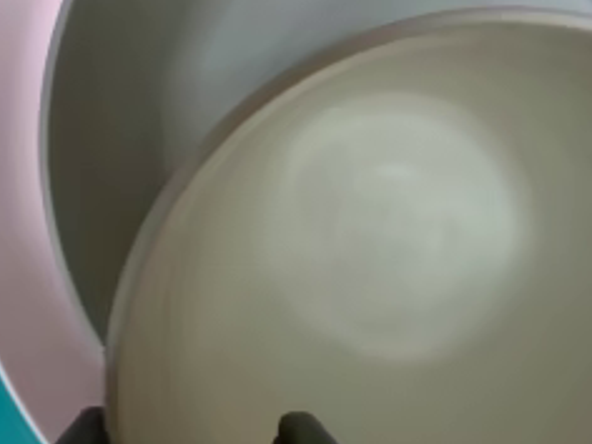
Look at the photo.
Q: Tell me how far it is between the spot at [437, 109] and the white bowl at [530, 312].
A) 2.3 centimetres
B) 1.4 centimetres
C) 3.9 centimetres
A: C
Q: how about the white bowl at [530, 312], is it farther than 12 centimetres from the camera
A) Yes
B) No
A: A
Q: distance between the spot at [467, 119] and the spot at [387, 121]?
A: 1.4 centimetres
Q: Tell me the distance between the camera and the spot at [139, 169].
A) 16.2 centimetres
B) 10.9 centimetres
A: A
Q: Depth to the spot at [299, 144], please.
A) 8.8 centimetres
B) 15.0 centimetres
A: B
